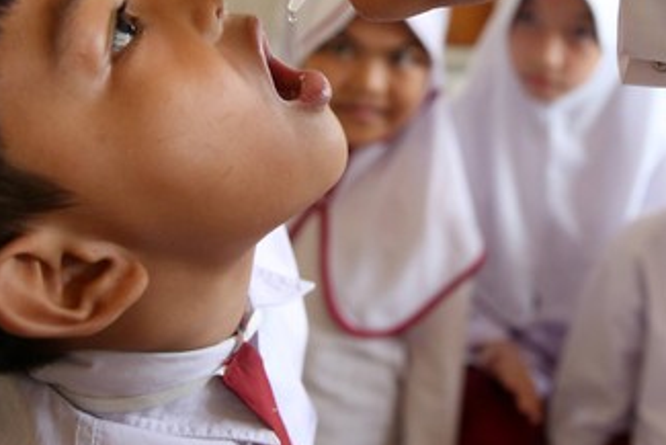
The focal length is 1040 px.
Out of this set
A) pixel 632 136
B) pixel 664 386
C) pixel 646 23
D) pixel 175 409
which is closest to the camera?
pixel 646 23

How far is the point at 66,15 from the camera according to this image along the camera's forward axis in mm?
587

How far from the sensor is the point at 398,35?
148cm

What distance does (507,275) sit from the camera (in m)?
1.78

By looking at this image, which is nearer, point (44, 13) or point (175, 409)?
point (44, 13)

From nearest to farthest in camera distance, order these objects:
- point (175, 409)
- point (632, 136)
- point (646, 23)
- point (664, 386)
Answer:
point (646, 23) < point (175, 409) < point (664, 386) < point (632, 136)

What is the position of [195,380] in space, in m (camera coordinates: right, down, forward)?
(-0.09, 0.11, 0.71)

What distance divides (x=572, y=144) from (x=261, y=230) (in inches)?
47.7

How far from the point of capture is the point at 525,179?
1815mm

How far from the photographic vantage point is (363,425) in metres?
1.48

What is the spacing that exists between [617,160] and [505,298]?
0.30 meters

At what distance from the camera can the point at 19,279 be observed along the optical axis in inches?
23.9

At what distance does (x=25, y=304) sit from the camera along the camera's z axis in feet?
2.00

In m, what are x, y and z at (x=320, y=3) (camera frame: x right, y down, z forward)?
(-0.02, -0.31, 1.46)

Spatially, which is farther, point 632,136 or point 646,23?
point 632,136

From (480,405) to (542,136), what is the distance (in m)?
0.48

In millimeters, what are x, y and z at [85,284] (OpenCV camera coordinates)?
(-155, 38, 644)

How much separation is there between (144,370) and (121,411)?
0.03 meters

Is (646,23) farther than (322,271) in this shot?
No

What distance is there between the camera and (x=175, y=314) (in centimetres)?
69

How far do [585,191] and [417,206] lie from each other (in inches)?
17.6

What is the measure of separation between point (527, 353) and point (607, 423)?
300mm

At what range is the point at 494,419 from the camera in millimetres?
1607
